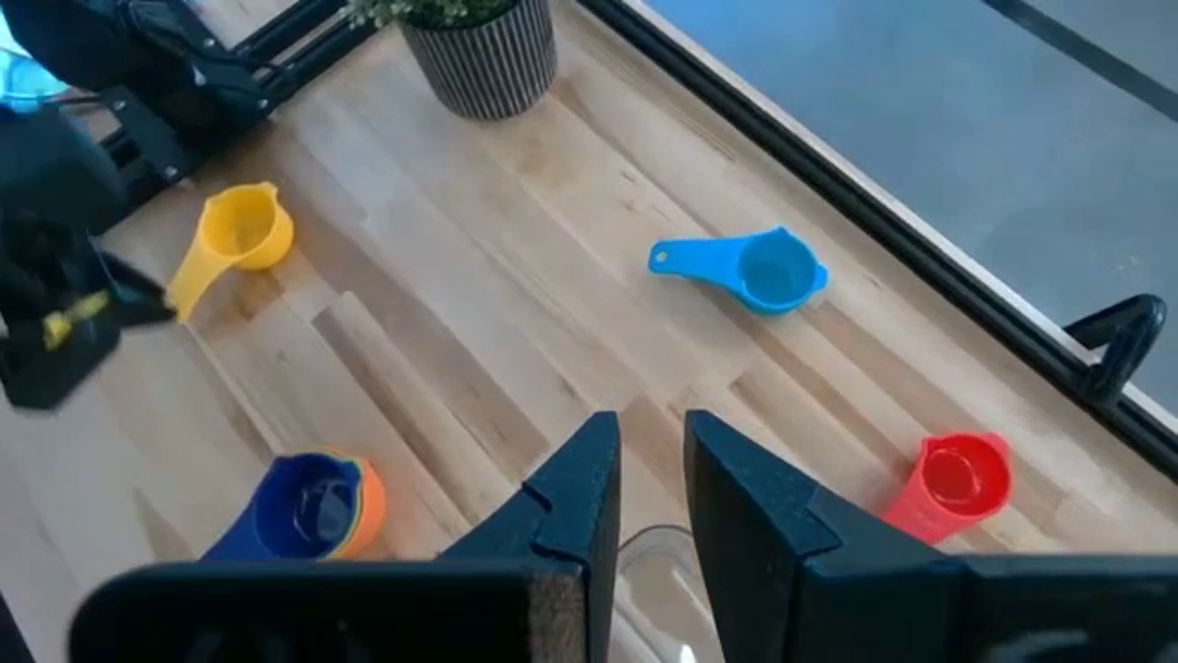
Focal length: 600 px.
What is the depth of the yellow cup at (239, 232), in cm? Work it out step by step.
Actual size ≈ 10.2 cm
Opposite edges: (177, 272), (280, 207)
Size in pixels = sqrt((280 - 177)^2 + (272 - 207)^2) = 122 px
Distance from the camera = focal length * actual size / size in pixels = 600 * 10.2 / 122 = 50.2 cm
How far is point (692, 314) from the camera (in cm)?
50.5
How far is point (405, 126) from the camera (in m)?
0.588
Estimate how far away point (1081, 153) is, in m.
1.452
